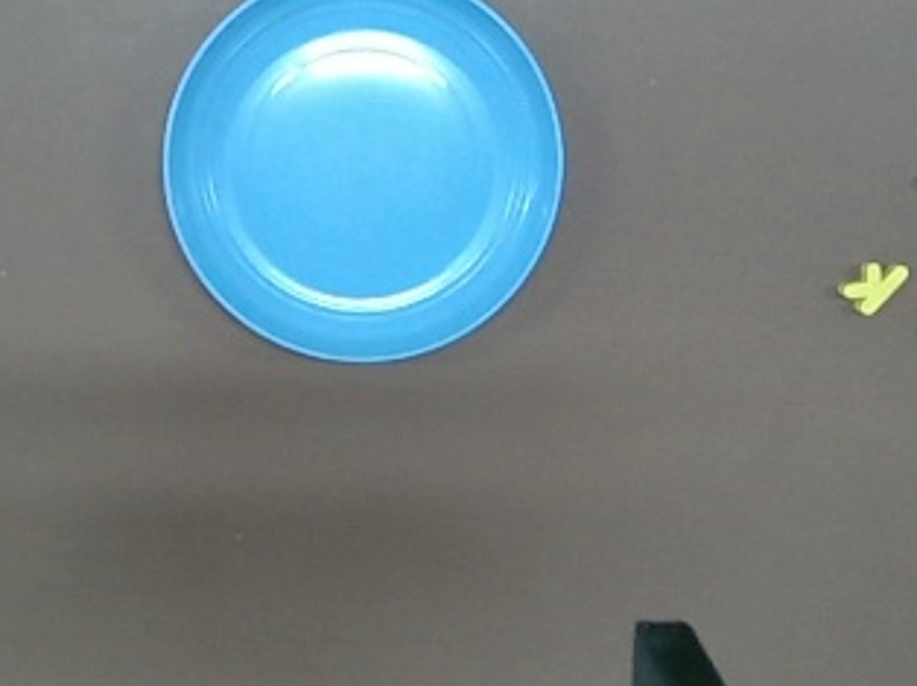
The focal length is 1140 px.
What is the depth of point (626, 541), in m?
0.613
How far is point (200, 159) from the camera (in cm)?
56.2
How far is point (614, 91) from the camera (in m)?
0.590
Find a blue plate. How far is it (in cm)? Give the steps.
Pixel: (360, 141)
Edge pixels: (165, 163), (562, 163)
Span in pixels = 562 - 165 = 397 px
Physical span ≈ 19.7 cm
Distance = focal length × physical span / span in pixels = 1140 × 19.7 / 397 = 56.6 cm
